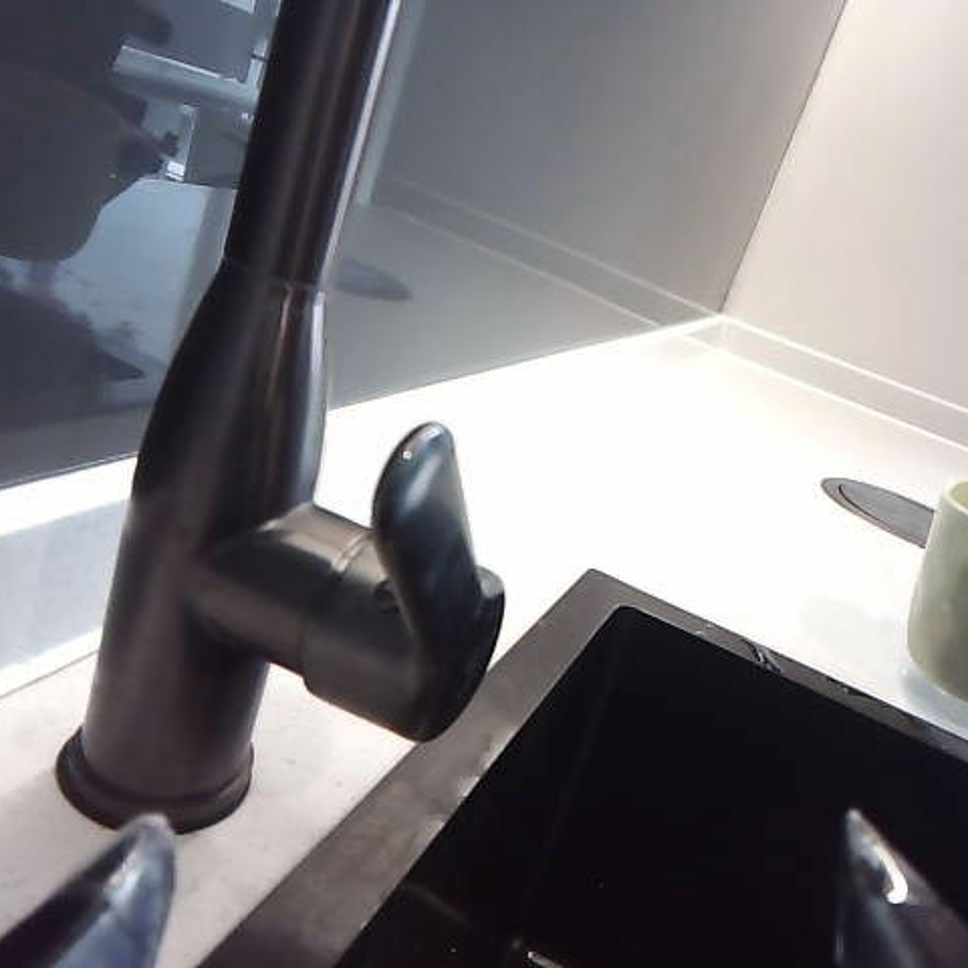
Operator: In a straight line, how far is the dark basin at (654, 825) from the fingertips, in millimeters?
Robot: 391 mm.
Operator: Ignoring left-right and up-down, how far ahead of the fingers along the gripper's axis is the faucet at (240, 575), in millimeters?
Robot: 110 mm.
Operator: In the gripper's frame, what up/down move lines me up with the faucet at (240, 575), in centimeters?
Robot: Down: 4.2 cm.
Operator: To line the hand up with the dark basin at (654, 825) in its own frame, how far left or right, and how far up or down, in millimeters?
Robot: Right: 40 mm; down: 293 mm.
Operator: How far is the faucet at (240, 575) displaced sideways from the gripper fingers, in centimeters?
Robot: Left: 7.2 cm.
